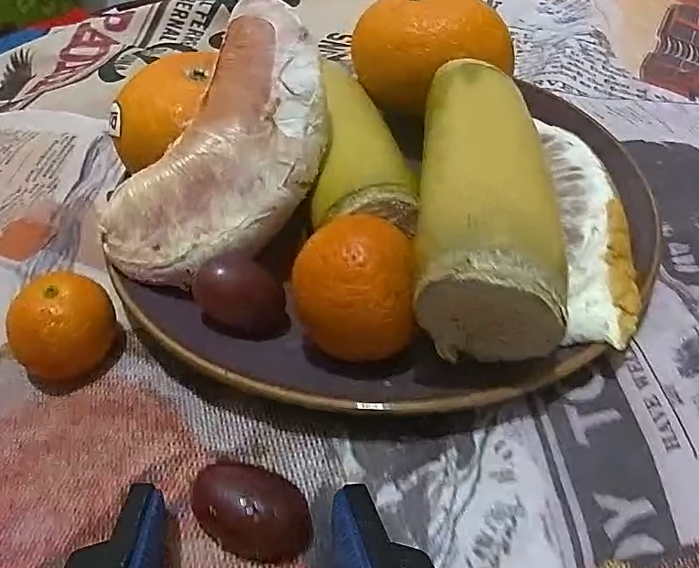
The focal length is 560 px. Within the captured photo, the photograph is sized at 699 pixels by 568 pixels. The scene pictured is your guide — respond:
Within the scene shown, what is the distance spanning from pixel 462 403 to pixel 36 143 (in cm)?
23.8

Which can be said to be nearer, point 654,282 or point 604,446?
point 604,446

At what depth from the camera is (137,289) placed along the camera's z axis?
0.162 m

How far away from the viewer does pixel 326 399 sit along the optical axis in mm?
129

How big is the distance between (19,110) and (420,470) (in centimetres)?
29.7

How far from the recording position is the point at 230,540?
10.9 centimetres

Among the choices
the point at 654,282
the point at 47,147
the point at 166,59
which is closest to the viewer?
the point at 654,282

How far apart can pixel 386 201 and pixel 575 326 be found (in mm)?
61

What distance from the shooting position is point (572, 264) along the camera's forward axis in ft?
0.481

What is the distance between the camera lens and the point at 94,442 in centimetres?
13.4

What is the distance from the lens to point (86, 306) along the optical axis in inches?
5.79

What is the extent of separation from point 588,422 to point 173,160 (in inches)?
5.49

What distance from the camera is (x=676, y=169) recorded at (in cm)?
21.2

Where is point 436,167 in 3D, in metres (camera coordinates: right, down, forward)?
(0.023, -0.030, 0.145)

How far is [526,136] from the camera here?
0.151 m

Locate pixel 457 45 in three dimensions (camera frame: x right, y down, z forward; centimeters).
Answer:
(4.3, -9.0, 19.7)

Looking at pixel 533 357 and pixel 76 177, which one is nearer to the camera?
pixel 533 357

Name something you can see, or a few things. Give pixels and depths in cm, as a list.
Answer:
- dark plate (352, 405): 12.8 cm
- mandarin (61, 325): 14.2 cm
- loose dark purple fruit (252, 510): 10.9 cm
